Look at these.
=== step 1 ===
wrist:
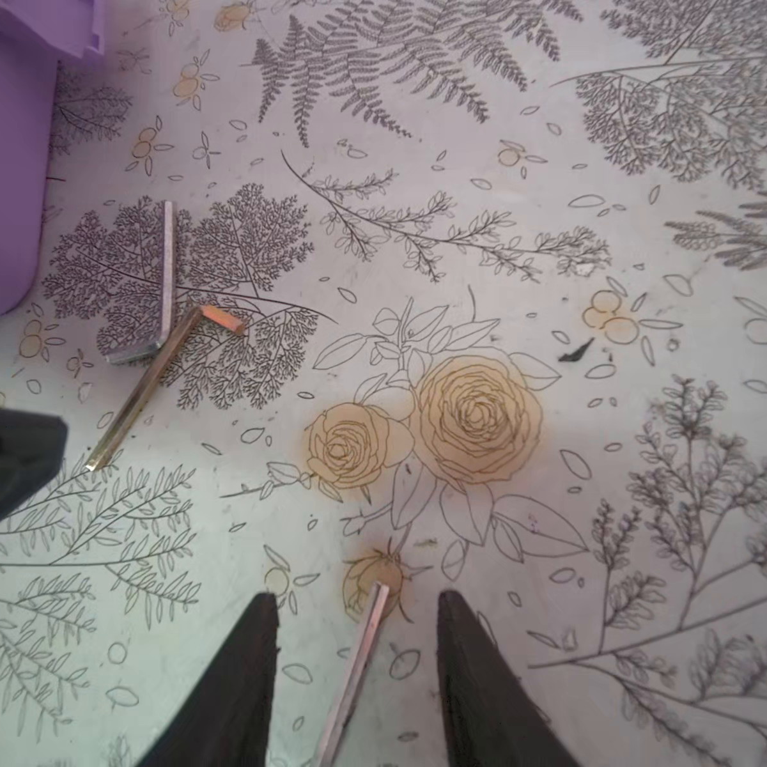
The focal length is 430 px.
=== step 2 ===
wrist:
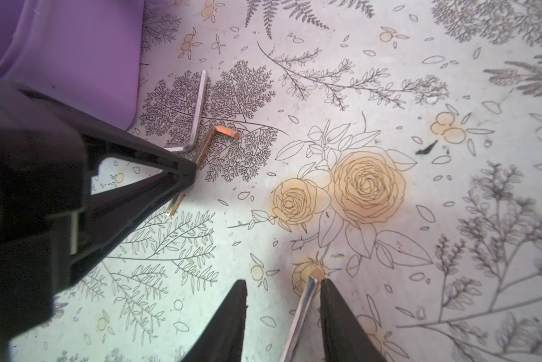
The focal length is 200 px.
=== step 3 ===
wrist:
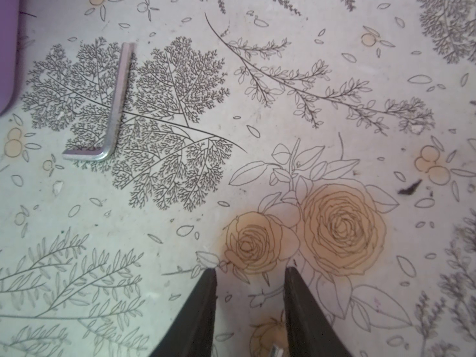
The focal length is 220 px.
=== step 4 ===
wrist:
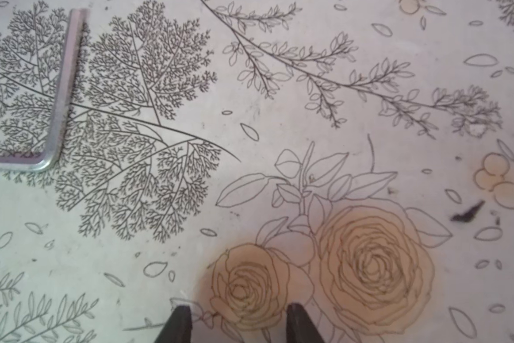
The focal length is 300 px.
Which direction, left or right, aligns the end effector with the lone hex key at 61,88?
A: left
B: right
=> A: left
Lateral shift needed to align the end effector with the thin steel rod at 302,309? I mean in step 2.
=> right by 1.1 centimetres
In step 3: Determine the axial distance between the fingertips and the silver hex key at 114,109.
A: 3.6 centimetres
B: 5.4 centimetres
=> B: 5.4 centimetres
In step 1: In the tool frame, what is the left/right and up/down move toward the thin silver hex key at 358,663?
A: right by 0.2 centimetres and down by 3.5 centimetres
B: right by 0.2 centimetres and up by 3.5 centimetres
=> A: right by 0.2 centimetres and down by 3.5 centimetres
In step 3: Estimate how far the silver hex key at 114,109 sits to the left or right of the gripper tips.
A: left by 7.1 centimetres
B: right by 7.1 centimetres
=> A: left by 7.1 centimetres
